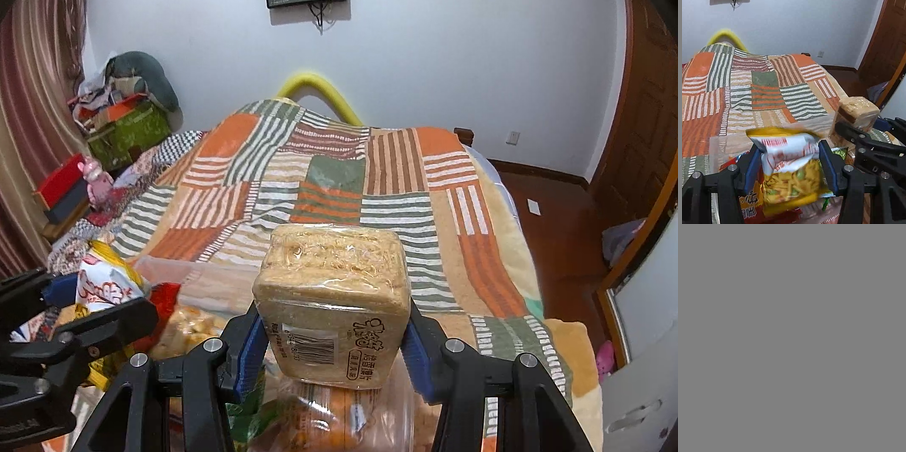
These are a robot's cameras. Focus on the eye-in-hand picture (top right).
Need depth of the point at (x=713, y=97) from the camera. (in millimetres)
384 millimetres
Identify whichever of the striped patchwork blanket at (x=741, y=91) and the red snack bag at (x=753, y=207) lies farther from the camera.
the striped patchwork blanket
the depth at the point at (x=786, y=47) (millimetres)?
1418 millimetres
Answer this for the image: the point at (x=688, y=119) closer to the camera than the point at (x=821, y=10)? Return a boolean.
true
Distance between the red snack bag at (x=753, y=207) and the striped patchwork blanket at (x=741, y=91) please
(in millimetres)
393 millimetres
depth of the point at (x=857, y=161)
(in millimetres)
100 millimetres
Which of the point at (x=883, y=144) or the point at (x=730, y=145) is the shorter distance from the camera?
the point at (x=883, y=144)
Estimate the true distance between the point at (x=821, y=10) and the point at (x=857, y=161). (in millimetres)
1661 millimetres
